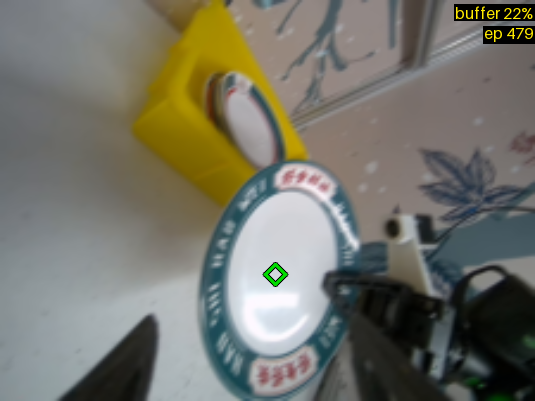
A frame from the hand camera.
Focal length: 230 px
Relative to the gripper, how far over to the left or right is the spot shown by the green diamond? Right by 2.3cm.
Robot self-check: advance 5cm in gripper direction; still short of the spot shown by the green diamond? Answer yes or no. Yes.
